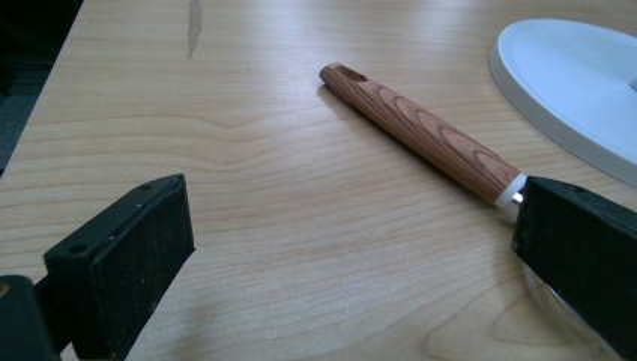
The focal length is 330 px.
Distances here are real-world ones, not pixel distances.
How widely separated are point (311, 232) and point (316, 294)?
0.083ft

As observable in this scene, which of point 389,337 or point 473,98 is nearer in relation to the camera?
point 389,337

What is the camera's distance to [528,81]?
0.708 ft

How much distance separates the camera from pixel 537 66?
0.233m

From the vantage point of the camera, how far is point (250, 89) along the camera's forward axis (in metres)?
0.187

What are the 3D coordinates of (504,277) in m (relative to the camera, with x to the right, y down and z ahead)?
(0.074, 0.039, 0.130)

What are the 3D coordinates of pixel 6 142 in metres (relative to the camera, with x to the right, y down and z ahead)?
(-0.864, -0.107, 0.897)

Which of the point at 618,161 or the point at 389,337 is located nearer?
the point at 389,337

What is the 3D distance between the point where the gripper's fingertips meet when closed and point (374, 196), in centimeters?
3.8

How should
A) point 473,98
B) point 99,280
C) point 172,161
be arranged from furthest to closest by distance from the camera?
point 473,98
point 172,161
point 99,280

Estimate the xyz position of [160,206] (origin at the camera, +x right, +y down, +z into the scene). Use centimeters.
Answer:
(-3.6, 0.6, 7.4)

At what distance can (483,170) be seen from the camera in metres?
0.144

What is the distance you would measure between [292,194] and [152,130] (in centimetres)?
7.7

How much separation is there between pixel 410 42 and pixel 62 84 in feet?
0.747

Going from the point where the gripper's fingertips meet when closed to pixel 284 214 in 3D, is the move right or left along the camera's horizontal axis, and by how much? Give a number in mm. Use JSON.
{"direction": "left", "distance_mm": 24}

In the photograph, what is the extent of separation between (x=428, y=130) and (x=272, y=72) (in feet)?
0.331

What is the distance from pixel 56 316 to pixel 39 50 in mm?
1542

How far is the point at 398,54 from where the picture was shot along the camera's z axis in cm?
23.7

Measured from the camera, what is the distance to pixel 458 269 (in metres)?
0.130

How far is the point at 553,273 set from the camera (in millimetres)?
80

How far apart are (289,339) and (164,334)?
0.039 m

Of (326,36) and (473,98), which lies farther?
(326,36)

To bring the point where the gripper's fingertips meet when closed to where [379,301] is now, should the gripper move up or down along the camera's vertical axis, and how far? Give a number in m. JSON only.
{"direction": "down", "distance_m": 0.036}

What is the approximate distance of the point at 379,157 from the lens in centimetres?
16.5

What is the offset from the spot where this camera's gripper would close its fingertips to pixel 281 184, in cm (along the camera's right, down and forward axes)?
(-2.6, -0.6, 3.2)

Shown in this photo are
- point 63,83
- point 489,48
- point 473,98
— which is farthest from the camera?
point 489,48

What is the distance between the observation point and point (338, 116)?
0.595ft
